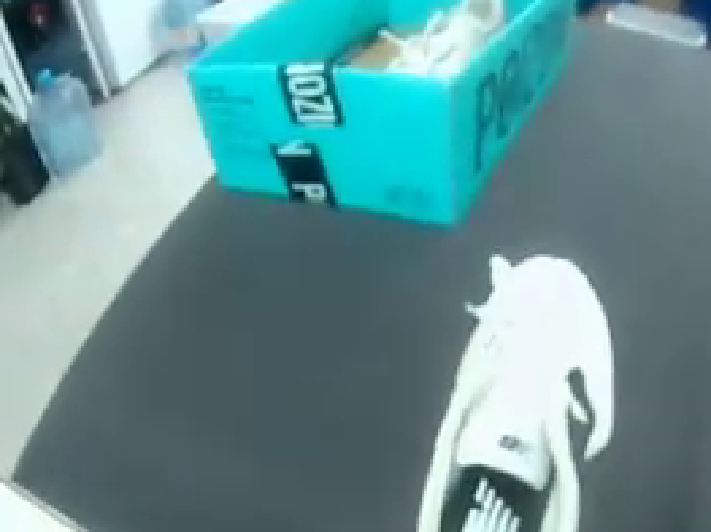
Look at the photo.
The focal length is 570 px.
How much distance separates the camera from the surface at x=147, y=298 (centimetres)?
55.4 cm
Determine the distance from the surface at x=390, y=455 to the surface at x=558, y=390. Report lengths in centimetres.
13.5 cm
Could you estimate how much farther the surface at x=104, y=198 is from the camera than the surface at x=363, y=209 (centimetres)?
159.0 cm
